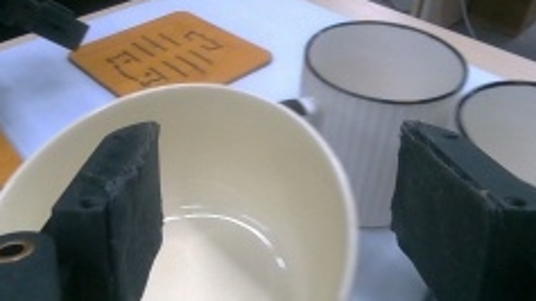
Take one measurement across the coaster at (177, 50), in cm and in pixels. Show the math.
Physical span: about 16.1 cm
Edges: (73, 62), (246, 42)
Span in the image = sqrt((246 - 73)^2 + (62 - 42)^2) = 174 px
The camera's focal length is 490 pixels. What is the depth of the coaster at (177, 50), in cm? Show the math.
Distance = focal length * physical span / span in the image = 490 * 16.1 / 174 = 45.3 cm
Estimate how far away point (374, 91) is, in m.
0.313
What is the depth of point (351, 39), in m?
0.300
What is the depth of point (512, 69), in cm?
48.3
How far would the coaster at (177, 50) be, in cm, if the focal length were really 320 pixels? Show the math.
Distance = focal length * physical span / span in the image = 320 * 16.1 / 174 = 29.6 cm
